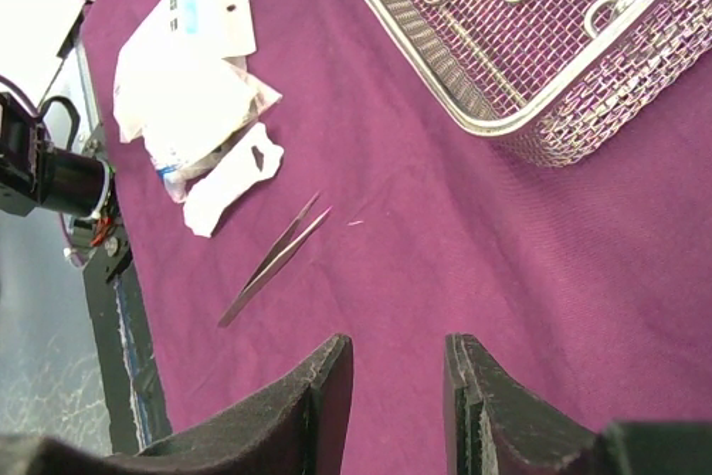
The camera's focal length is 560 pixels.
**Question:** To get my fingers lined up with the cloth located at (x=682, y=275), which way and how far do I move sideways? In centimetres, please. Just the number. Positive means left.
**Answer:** -11.4

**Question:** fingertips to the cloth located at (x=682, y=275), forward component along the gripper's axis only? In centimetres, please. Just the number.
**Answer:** 6.2

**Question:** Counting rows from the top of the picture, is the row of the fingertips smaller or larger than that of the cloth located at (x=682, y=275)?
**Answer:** larger

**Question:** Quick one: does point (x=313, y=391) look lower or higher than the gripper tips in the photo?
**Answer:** lower

